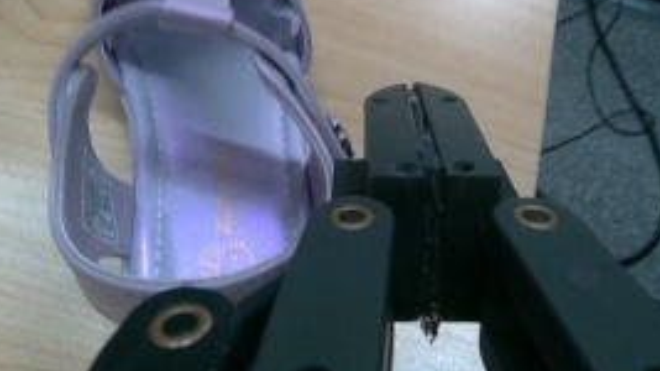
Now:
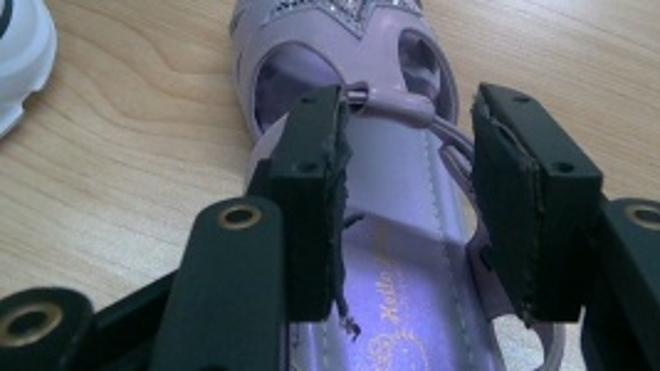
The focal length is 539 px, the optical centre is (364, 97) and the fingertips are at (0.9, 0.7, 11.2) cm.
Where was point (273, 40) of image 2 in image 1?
out of view
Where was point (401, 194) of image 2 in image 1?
[247, 120]
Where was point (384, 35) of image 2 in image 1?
out of view
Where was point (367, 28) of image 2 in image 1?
out of view
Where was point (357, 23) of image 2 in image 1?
out of view
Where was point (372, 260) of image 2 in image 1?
[208, 179]
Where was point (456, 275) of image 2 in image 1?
[293, 191]
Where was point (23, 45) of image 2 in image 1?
out of view
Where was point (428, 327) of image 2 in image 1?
[261, 238]
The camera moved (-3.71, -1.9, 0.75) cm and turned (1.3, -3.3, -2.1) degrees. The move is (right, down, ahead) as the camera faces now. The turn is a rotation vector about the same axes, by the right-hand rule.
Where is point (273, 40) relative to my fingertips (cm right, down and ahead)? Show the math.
Match in image 1: out of view, so can't triangulate
Depth by eye ~ 15.3 cm
Right of the camera = (x - centre x) * depth / focal length = (273 - 364) * 15.3 / 539 = -2.6 cm
Down from the camera = (y - centre y) * depth / focal length = (40 - 97) * 15.3 / 539 = -1.6 cm
Offset = (right, down, depth) - fingertips = (-2.6, -1.6, 15.3) - (0.9, 0.7, 11.2) = (-3.5, -2.3, 4.1) cm
Between the fingers? no
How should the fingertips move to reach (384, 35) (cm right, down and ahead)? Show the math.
Match in image 1: out of view, so can't triangulate
Depth by eye ~ 14.7 cm
Right of the camera = (x - centre x) * depth / focal length = (384 - 364) * 14.7 / 539 = 0.5 cm
Down from the camera = (y - centre y) * depth / focal length = (35 - 97) * 14.7 / 539 = -1.7 cm
Offset = (right, down, depth) - fingertips = (0.5, -1.7, 14.7) - (0.9, 0.7, 11.2) = (-0.4, -2.4, 3.5) cm
Between the fingers? no
